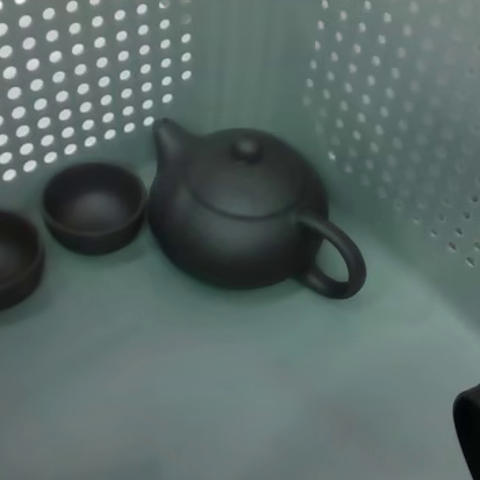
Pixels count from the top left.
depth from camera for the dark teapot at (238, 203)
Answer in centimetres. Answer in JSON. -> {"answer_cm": 36.1}
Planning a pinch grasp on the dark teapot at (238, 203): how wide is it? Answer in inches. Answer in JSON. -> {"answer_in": 3.2}
